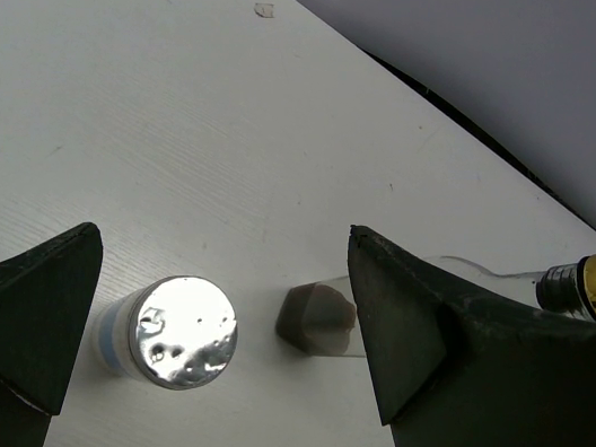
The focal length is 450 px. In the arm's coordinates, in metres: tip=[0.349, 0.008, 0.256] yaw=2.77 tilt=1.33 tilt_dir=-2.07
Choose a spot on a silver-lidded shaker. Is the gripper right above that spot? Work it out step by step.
Silver-lidded shaker: pixel (182, 332)
Spot straight below the gripper: (134, 288)
Gap right in the picture ≈ 0.023 m
Gap up in the picture ≈ -0.022 m
Picture right, in the arm's axes = (cos(yaw), sin(yaw)) = (cos(2.77), sin(2.77)) = (-0.932, 0.363)
Picture up, in the arm's axes = (-sin(yaw), cos(yaw)) = (-0.363, -0.932)
Move = gap right × picture right + gap up × picture up = 0.023 × (-0.932, 0.363) + (-0.022) × (-0.363, -0.932) = (-0.013, 0.029) m
Goal = tip + move = (0.349, 0.008) + (-0.013, 0.029) = (0.336, 0.037) m
Length of the move = √((-0.013)² + 0.029²) = 0.032 m
Lined up (within 0.02 m)? 0.032 ≥ 0.02, so no
